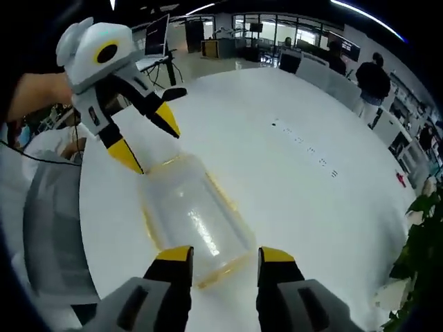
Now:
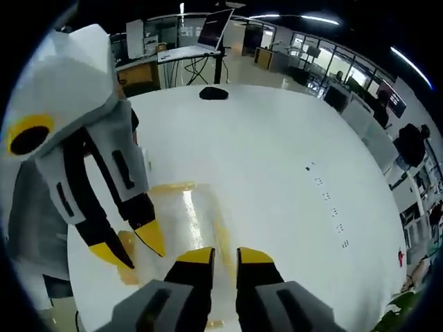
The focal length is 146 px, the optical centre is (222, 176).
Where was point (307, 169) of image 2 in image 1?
[273, 124]
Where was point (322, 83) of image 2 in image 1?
[274, 53]
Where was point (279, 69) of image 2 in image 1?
[229, 54]
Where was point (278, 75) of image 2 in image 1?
[229, 59]
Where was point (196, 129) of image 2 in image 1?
hidden
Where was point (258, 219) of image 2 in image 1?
[245, 172]
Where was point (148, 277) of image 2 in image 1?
hidden
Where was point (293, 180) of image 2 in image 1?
[263, 135]
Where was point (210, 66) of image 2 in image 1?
[162, 72]
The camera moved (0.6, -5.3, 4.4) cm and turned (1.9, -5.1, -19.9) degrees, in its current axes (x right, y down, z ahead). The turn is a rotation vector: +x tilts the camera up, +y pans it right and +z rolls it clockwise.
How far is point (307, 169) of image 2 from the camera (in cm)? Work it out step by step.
Same point in image 1: (273, 124)
Lens distortion: too large to triangulate
Depth ≈ 32.2 cm
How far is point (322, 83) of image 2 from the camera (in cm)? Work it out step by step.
Same point in image 1: (274, 53)
Lens distortion: too large to triangulate
Depth ≈ 302.2 cm
